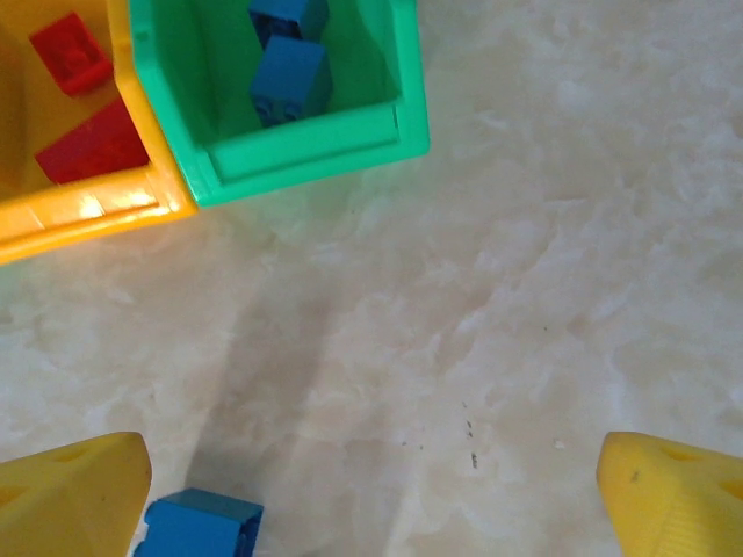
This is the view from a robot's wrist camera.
Input: what's the side-to-side gap from the fingers to the red lego at column 65, row 45
A. right: 18.2 cm
B. left: 18.2 cm
Output: B
Input: How far in the gripper's pointing direction does the orange-yellow plastic bin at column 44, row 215 lie beyond the fingertips?
A. 14.5 cm
B. 8.9 cm
Output: A
Input: Which one's closer to my fingers, the blue lego at column 194, row 522 or the blue brick at column 285, row 17?
A. the blue lego
B. the blue brick
Output: A
Input: What is the forward (approach-axis) distance from the jaw tips to the red lego at column 65, row 45?
A. 16.5 cm
B. 33.7 cm
C. 23.6 cm
Output: C
Input: How far left or right should I steer the arm to line up with the orange-yellow plastic bin?
A. left: 16.0 cm
B. right: 16.0 cm
Output: A
Input: How far should the fingers shift up or down, in the wrist frame, to be in line with the red lego at column 65, row 45?
A. up: 8.3 cm
B. down: 8.3 cm
Output: A
